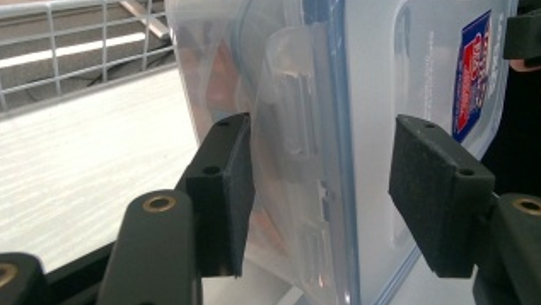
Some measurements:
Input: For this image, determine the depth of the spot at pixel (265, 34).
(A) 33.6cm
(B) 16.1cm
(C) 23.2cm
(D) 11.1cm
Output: (D)
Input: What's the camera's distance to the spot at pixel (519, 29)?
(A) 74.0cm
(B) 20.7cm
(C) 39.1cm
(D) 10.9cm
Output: (B)
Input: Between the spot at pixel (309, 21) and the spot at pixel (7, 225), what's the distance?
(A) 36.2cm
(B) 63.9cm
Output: (A)
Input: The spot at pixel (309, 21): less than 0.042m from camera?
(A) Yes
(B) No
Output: (B)
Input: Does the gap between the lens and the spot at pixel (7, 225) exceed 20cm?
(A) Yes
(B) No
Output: (A)
